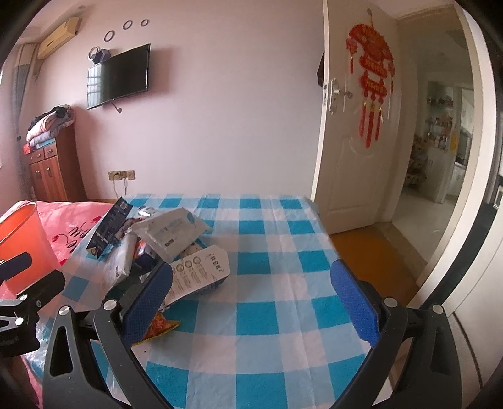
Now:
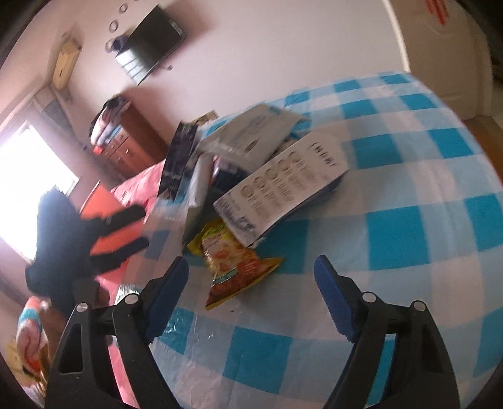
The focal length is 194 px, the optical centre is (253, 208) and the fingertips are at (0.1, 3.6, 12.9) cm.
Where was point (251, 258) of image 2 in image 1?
[160, 318]
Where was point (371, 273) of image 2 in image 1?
[238, 337]
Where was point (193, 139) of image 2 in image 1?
[126, 216]
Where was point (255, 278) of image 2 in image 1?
[162, 331]
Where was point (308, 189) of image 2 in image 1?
[202, 282]
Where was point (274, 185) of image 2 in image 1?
[181, 275]
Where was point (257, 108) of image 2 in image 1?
[179, 211]
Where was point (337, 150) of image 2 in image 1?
[224, 261]
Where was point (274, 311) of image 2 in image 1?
[175, 354]
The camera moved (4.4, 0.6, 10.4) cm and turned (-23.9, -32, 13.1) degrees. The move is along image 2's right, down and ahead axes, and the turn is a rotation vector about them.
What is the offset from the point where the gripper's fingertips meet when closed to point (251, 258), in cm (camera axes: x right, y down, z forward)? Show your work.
In image 1: (160, 318)
Lens distortion: too large to triangulate
Depth by eye ≈ 18.1 cm
Right of the camera = (x − centre x) × depth / focal length = (251 − 253) × 18.1 / 194 = -0.2 cm
Down from the camera = (y − centre y) × depth / focal length = (258 − 208) × 18.1 / 194 = 4.7 cm
From the fingertips = (right, down, depth) − fingertips = (-0.2, 4.7, 18.1) − (0.1, 3.6, 12.9) = (-0.3, 1.1, 5.2) cm
Is that point where the fingertips would close? no
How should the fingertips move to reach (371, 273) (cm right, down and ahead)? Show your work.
In image 1: (238, 337)
Lens distortion: too large to triangulate
Depth by eye ≈ 13.1 cm
Right of the camera ≈ 9.7 cm
Down from the camera ≈ 5.3 cm
From the fingertips = (right, down, depth) − fingertips = (9.7, 5.3, 13.1) − (0.1, 3.6, 12.9) = (9.6, 1.7, 0.2) cm
Is that point where the fingertips would close? no
